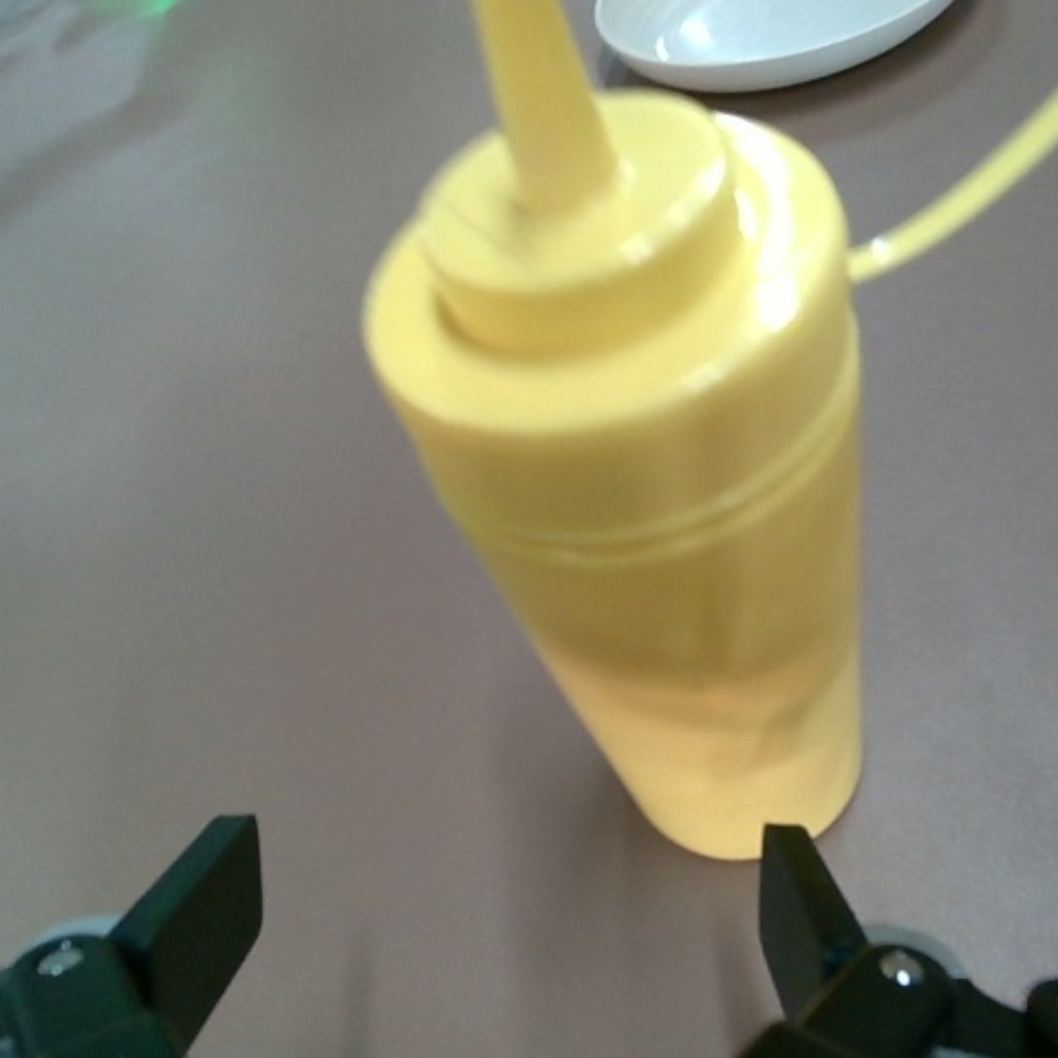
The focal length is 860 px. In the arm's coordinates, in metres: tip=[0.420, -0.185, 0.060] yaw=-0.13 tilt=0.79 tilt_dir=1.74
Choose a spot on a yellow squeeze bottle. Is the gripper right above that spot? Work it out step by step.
Yellow squeeze bottle: at (633, 486)
Going straight down, the gripper lands at: (605, 915)
Offset right in the picture ~ 0.043 m
Offset up in the picture ~ 0.012 m
Picture right, in the arm's axes = (cos(yaw), sin(yaw)) = (cos(-0.13), sin(-0.13)) = (0.992, -0.130)
Picture up, in the arm's axes = (-sin(yaw), cos(yaw)) = (0.130, 0.992)
Move = offset right * picture right + offset up * picture up = 0.043 * (0.992, -0.130) + 0.012 * (0.130, 0.992) = (0.044, 0.006) m
New position = tip + move = (0.420, -0.185) + (0.044, 0.006) = (0.464, -0.179) m
Length of the move = sqrt(0.044**2 + 0.006**2) = 0.044 m
Lined up (within 0.02 m)? 0.044 >= 0.02, so no
